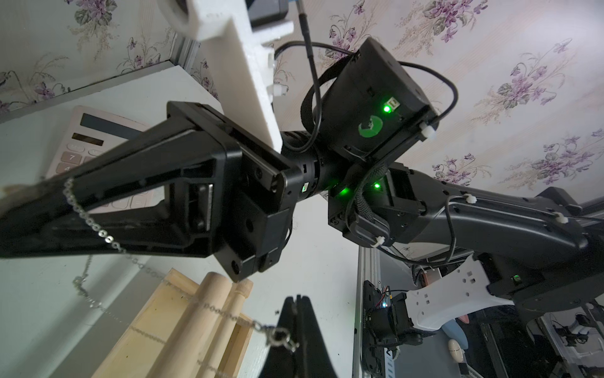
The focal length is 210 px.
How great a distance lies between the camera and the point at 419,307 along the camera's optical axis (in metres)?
0.447

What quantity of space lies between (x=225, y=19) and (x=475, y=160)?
700 millimetres

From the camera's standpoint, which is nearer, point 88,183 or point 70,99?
point 88,183

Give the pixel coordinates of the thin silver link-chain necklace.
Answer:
(103,233)

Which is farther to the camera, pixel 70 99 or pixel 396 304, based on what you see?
pixel 396 304

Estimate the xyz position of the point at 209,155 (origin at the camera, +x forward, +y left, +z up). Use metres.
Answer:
(0.098, 0.041, 0.014)

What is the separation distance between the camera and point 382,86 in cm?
12.9

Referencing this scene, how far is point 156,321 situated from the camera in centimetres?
28.6

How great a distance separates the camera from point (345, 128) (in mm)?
150

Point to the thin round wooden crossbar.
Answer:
(192, 330)

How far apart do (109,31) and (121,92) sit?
9.4 centimetres

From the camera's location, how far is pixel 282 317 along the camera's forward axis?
8.0cm

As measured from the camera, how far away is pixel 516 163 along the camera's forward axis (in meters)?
0.546

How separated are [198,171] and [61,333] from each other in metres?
0.297

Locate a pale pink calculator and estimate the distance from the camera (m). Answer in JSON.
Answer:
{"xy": [94, 131], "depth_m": 0.320}

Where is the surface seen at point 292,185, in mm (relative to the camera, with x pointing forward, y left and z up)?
(105, 3, 0)

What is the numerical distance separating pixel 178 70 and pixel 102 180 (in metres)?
0.576

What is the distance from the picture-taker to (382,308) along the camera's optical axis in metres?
0.537

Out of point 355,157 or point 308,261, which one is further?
point 308,261

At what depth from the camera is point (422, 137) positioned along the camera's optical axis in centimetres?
15.3
